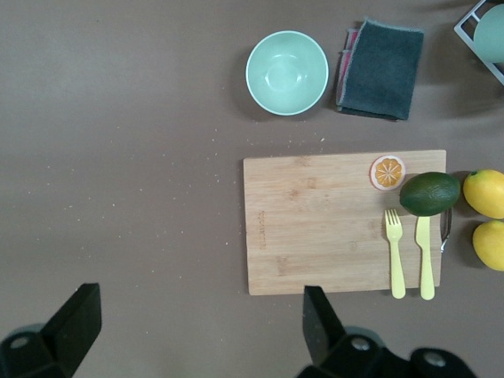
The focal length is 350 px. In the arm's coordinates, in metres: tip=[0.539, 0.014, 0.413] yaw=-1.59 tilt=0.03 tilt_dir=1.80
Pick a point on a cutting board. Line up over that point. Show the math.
Cutting board: at (316, 229)
Going straight down, the gripper lands at: (225, 173)
Offset right in the image ≈ 0.150 m
Offset up in the image ≈ -0.093 m
Image right, in the arm's axes = (cos(yaw), sin(yaw)) = (cos(-1.59), sin(-1.59)) = (-0.019, -1.000)
Image up, in the arm's axes = (-sin(yaw), cos(yaw)) = (1.000, -0.019)
Move = offset right × image right + offset up × image up = 0.150 × (-0.019, -1.000) + (-0.093) × (1.000, -0.019) = (-0.096, -0.148) m
Goal = tip + move = (0.539, 0.014) + (-0.096, -0.148) = (0.443, -0.134) m
Length of the move = √((-0.096)² + (-0.148)²) = 0.176 m
Lined up before the move (within 0.02 m)? 0.176 ≥ 0.02, so no
